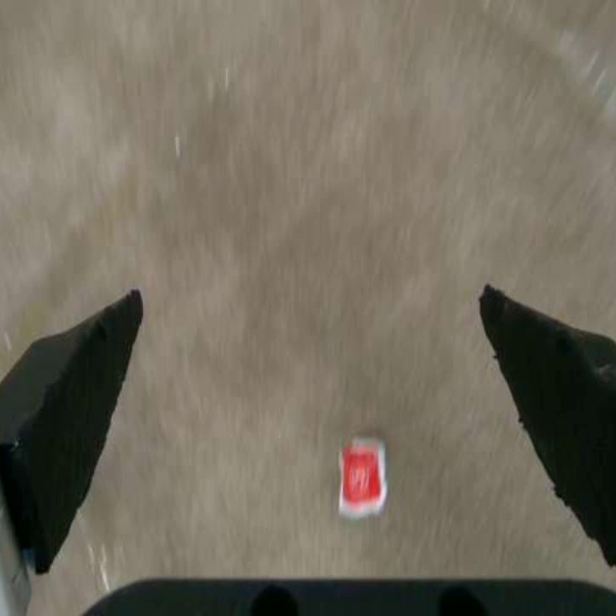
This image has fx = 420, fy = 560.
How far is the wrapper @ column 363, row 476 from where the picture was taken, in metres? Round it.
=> around 0.37 m
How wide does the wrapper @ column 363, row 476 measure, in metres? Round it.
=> around 0.04 m
